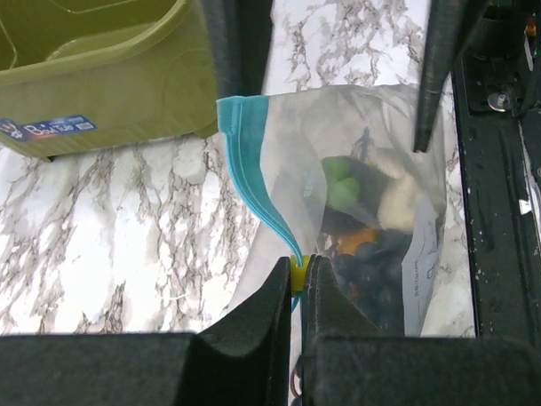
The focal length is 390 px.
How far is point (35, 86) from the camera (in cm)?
39.4
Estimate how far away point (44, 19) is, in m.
0.59
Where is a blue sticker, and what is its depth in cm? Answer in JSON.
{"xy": [70, 124], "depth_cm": 45.8}
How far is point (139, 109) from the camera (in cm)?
43.7
